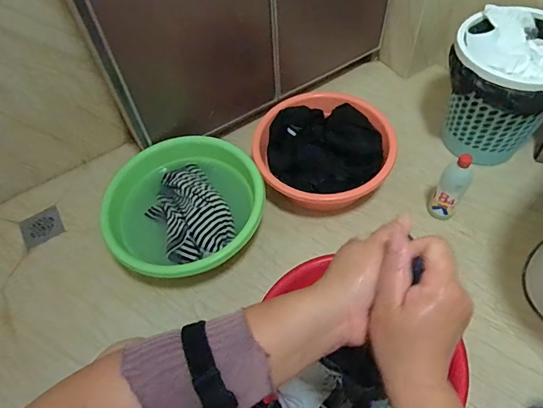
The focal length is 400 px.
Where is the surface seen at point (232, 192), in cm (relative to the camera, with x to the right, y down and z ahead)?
(-9.3, -2.8, 95.3)

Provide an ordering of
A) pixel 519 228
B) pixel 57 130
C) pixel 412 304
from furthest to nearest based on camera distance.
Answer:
pixel 57 130, pixel 519 228, pixel 412 304

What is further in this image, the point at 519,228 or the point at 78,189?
the point at 78,189

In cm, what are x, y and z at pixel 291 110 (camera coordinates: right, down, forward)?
(5.1, -24.2, 104.4)

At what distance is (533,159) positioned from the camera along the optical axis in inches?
40.44

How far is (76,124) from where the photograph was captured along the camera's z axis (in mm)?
1049

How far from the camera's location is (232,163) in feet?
3.205

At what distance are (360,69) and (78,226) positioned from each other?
940mm

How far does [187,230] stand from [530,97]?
771mm

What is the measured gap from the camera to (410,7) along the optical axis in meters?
1.073

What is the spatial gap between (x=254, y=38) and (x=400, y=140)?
18.45 inches

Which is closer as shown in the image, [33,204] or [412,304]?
[412,304]

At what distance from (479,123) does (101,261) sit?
0.965 m

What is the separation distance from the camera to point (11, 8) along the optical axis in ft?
2.624

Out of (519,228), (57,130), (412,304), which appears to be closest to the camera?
(412,304)

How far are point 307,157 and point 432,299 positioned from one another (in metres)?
0.709

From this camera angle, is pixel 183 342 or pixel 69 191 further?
pixel 69 191

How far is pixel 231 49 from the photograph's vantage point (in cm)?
97.9

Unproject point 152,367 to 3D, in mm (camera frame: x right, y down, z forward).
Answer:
(-92, 126, 311)

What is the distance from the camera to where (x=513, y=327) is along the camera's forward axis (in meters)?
0.827

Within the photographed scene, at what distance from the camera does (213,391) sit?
0.308 m

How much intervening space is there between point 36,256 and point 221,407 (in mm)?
904

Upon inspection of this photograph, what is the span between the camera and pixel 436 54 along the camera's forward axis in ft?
3.976
